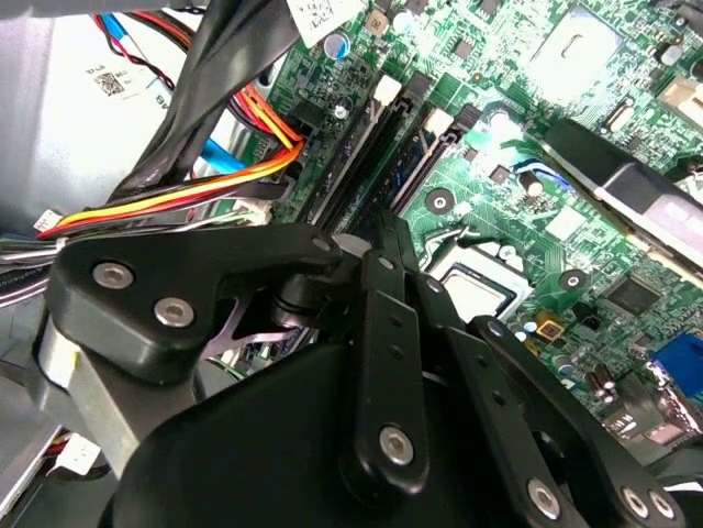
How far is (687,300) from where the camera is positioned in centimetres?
20.4

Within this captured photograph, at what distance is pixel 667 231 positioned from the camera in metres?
0.109

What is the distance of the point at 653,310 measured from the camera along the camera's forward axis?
208mm

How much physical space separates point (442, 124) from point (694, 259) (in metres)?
0.082

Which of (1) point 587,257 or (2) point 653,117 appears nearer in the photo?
(2) point 653,117

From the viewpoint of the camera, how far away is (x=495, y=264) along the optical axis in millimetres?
193

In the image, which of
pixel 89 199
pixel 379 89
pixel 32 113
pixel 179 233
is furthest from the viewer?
pixel 89 199

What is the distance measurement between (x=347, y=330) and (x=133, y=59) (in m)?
0.098

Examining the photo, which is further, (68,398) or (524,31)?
(524,31)

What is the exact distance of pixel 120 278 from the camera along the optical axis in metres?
0.075

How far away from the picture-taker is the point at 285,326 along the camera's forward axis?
0.375ft

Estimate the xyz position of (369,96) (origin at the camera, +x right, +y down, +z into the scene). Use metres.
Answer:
(0.007, -0.055, 0.145)

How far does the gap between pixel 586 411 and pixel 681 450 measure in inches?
4.82

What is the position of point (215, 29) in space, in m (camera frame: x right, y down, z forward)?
(-0.031, -0.053, 0.098)

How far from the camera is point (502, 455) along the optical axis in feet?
0.234

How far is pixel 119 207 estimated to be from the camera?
132 millimetres

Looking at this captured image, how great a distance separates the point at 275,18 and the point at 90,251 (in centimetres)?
6.1

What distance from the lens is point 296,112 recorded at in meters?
0.148

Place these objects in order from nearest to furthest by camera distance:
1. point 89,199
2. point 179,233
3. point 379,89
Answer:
point 179,233 → point 379,89 → point 89,199

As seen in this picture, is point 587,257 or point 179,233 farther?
point 587,257

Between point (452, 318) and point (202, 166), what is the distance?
9.2 cm

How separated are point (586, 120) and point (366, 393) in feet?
0.479

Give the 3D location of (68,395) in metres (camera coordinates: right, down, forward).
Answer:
(-0.052, 0.025, 0.080)
